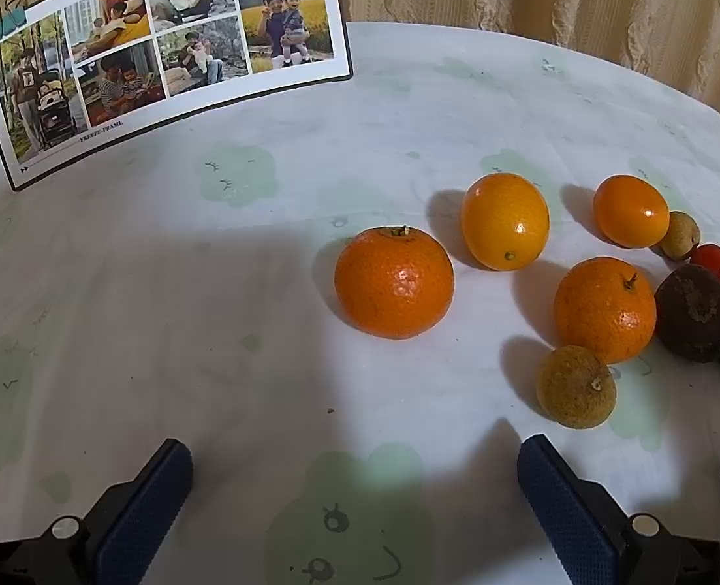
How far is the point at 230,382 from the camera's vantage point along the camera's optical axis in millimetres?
126

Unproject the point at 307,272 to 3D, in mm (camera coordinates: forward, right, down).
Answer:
(158, -21, -8)

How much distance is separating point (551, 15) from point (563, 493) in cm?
67.9

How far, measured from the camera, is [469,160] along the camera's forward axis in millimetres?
215

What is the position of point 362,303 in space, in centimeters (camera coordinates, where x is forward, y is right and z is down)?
(12.1, 0.1, 0.3)

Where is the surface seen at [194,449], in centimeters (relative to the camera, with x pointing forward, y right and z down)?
(11.0, -5.2, 4.8)

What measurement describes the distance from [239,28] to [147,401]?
0.274 m

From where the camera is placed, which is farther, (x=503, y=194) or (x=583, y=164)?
(x=583, y=164)

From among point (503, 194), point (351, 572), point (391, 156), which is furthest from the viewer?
point (391, 156)

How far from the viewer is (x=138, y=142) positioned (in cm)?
24.8

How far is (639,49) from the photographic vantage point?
1.561 feet

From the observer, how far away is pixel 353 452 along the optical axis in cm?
11.1

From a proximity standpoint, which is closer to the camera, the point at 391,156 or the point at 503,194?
the point at 503,194

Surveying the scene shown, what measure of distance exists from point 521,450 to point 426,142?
18.4cm

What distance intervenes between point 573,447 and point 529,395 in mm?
23

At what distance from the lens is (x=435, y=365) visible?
0.130 metres

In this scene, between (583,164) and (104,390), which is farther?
(583,164)

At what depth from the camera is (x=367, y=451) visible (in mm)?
111

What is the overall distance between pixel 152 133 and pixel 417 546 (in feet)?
0.998

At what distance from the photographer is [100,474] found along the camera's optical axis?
0.102m

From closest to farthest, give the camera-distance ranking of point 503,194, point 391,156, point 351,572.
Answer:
point 351,572 < point 503,194 < point 391,156

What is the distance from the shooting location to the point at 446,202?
18.8 centimetres

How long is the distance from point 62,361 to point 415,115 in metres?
0.248
